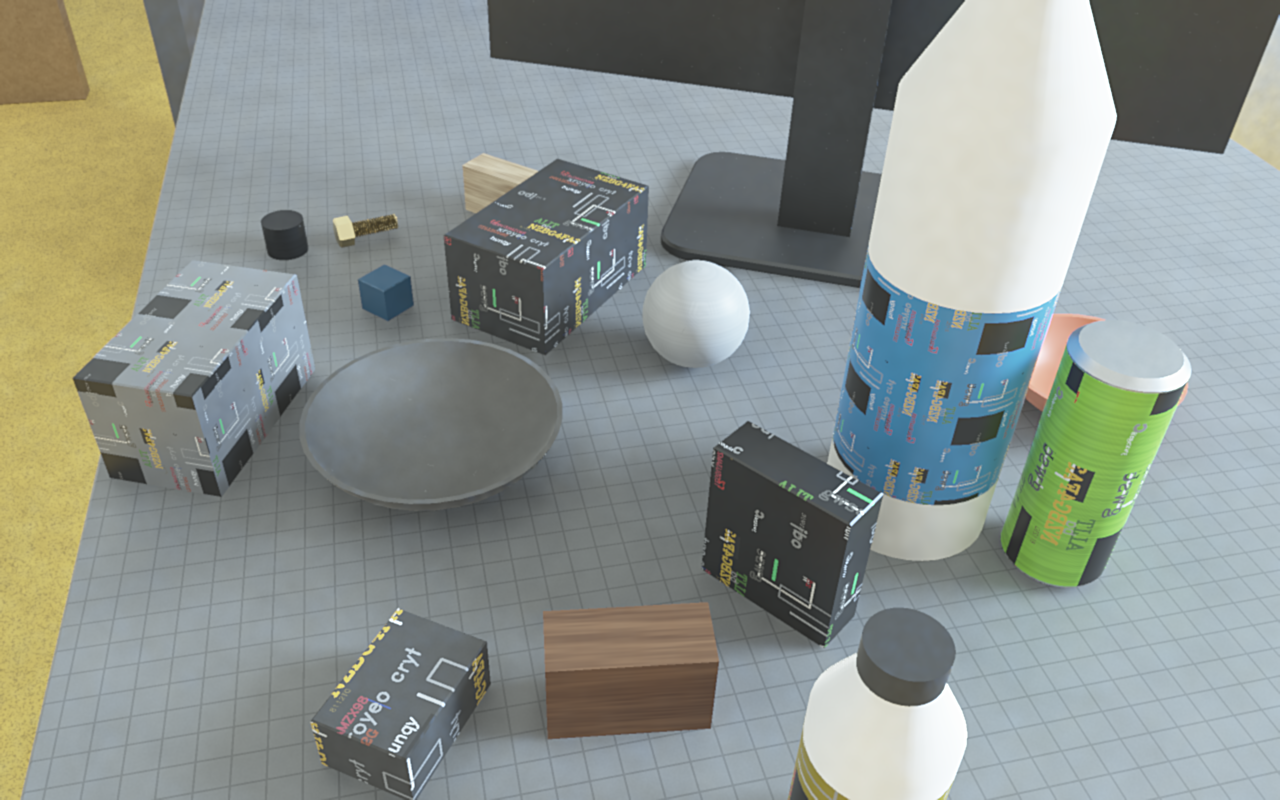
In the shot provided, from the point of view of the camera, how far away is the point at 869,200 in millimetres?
845

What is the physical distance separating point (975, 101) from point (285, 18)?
938 millimetres

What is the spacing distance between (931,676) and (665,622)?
0.484 ft

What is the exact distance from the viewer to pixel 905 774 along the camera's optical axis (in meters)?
0.350

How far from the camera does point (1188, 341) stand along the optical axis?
0.723 m

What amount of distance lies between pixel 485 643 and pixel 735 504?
13.1 centimetres

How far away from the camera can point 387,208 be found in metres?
0.831

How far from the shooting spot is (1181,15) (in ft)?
2.221

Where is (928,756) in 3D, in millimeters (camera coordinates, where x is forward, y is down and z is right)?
(351, 117, 94)

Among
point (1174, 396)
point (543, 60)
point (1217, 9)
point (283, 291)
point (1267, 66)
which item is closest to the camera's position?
point (1174, 396)

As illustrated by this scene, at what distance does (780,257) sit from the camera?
77.3 centimetres

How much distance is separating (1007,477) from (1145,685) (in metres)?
0.144

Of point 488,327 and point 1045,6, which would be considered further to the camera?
point 488,327

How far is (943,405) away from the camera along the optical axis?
1.621ft

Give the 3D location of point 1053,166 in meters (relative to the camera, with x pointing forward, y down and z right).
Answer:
(0.419, -0.091, 0.162)

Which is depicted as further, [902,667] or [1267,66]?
[1267,66]

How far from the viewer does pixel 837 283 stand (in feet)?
2.502
